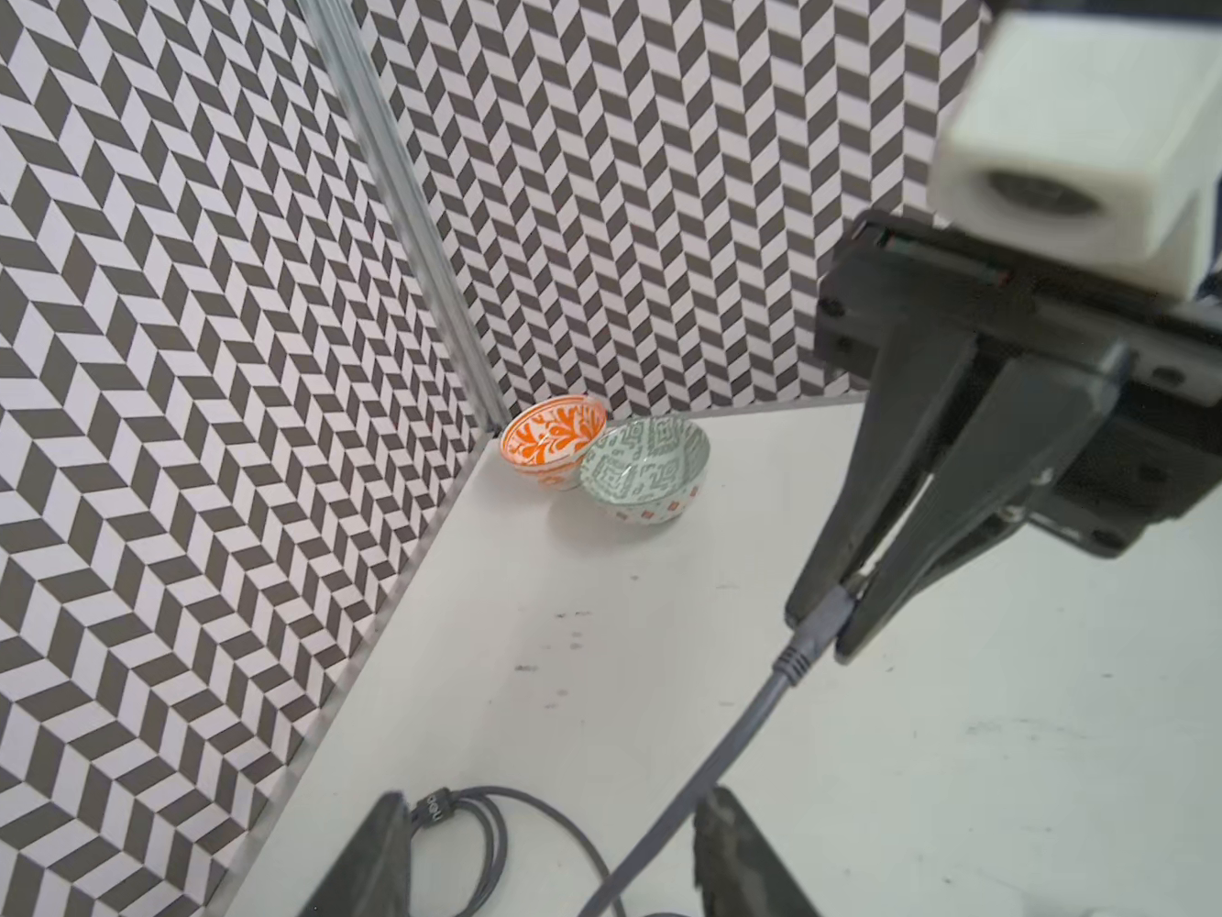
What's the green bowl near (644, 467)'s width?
Roughly 10.9 cm
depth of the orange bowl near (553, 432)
Roughly 65.1 cm
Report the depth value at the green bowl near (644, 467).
Roughly 58.0 cm
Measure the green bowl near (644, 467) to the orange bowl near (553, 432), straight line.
Roughly 11.3 cm
